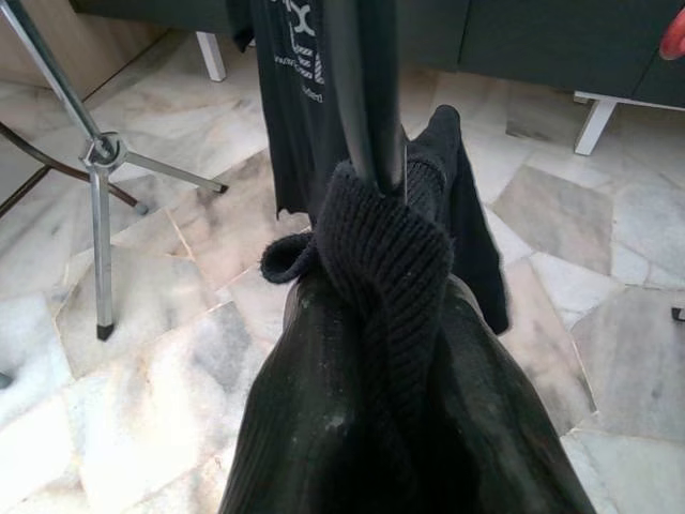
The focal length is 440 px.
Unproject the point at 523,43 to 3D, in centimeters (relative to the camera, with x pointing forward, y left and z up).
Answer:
(87.3, -35.8, 43.0)

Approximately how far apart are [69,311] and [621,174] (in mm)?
1301

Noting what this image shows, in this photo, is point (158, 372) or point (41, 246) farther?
point (41, 246)

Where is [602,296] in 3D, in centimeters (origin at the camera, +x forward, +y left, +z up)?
(86.7, -51.4, -8.3)

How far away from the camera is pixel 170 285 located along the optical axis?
0.92 meters

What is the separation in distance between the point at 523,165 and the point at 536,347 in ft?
1.62

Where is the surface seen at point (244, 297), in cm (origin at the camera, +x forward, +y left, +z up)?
(89.3, 21.3, -8.7)

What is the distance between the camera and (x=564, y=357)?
0.80 metres

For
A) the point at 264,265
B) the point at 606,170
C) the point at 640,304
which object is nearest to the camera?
the point at 264,265

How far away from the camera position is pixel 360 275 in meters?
0.06

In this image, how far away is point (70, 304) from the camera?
2.941 ft

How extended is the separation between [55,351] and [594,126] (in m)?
1.27

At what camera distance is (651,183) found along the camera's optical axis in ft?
3.39

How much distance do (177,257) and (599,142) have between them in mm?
1090

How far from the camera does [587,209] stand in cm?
99.6

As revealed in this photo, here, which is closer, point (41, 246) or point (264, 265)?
point (264, 265)

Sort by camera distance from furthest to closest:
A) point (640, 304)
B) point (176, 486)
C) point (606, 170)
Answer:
1. point (606, 170)
2. point (640, 304)
3. point (176, 486)

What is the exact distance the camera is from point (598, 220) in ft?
3.20

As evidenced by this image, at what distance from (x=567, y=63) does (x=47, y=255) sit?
1201 millimetres

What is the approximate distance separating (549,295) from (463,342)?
906mm

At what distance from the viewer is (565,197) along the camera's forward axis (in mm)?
1017

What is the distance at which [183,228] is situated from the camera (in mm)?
1004

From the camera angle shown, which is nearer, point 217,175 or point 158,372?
point 158,372
